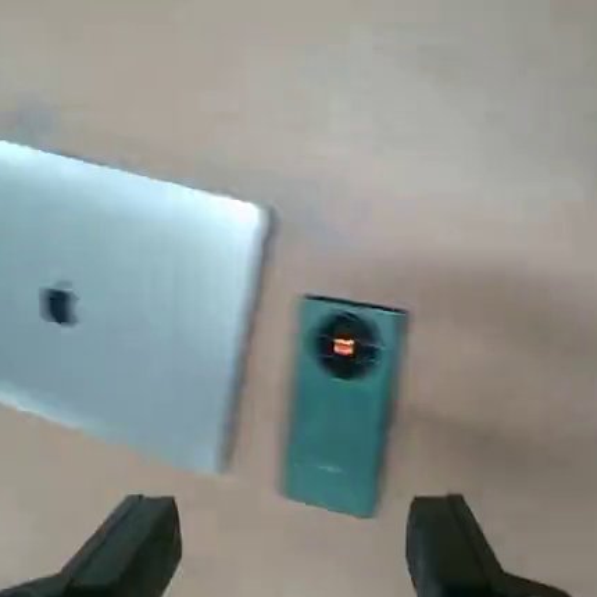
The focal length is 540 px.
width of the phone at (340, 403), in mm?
Around 73 mm across.

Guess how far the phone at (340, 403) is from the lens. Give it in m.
About 0.382 m from the camera.

